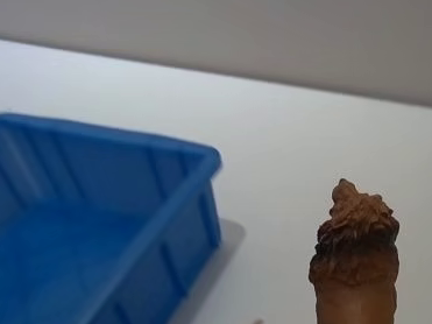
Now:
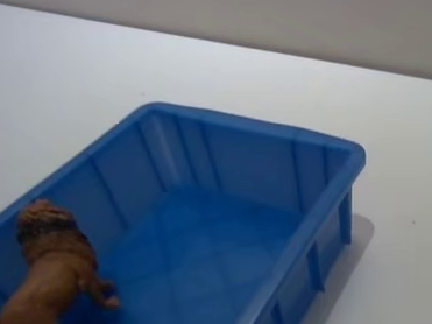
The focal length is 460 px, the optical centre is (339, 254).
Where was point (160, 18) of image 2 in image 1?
[30, 29]
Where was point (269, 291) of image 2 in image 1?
[103, 296]
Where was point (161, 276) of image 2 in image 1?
[13, 295]
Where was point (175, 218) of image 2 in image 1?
[33, 234]
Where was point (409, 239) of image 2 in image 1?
[278, 241]
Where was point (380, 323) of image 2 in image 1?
out of view
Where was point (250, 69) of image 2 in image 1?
[129, 81]
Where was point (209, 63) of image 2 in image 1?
[84, 76]
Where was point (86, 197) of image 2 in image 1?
out of view
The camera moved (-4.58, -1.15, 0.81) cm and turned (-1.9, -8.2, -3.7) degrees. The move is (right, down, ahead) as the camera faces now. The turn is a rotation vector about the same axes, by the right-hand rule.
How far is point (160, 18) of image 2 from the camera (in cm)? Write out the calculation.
Same point in image 1: (30, 29)
Lens distortion: small
Corrected for the turn = (30, 29) rotated by (1.9, 8.2, 3.7) degrees = (128, 12)
Disparity in x = 128 - 160 = -32 px
Pixels from centre = 128 - 339 = -211 px
Depth = (focal length * move right - pixels from centre * move ahead) / disparity = (460 * (-4.58) - (-211) * 0.81) / (-32) = (-2106.8 - (-170.91)) / (-32) = -1935.89 / (-32) = 60.5 cm
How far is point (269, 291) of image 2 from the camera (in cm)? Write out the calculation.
Same point in image 1: (103, 296)
Lens distortion: small
Corrected for the turn = (103, 296) rotated by (1.9, 8.2, 3.7) degrees = (180, 266)
Disparity in x = 180 - 269 = -89 px
Pixels from centre = 180 - 339 = -159 px
Depth = (focal length * move right - pixels from centre * move ahead) / disparity = (460 * (-4.58) - (-159) * 0.81) / (-89) = (-2106.8 - (-128.79)) / (-89) = -1978.01 / (-89) = 22.2 cm
